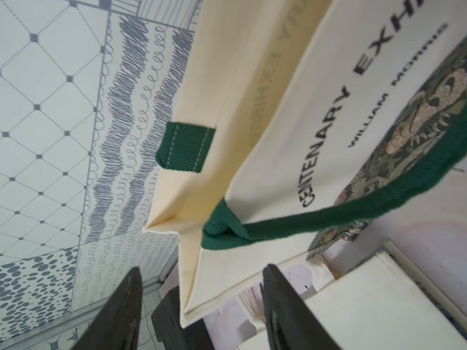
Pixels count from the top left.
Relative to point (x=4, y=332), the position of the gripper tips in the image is higher.
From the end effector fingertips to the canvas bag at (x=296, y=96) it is 84 millimetres.
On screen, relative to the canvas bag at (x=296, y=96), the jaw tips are lower.
